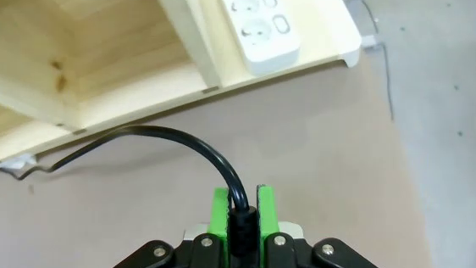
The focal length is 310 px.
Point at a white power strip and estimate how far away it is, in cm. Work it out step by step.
Location: (258, 18)
Opposite edges: (229, 19), (277, 1)
Size in pixels = √((277 - 229)² + (19 - 1)²) = 51 px
Actual size ≈ 6.6 cm
Distance = focal length · actual size / size in pixels = 310 · 6.6 / 51 = 40.1 cm
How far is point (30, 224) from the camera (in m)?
0.42
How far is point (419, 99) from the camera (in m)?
1.29
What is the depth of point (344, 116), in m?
0.41
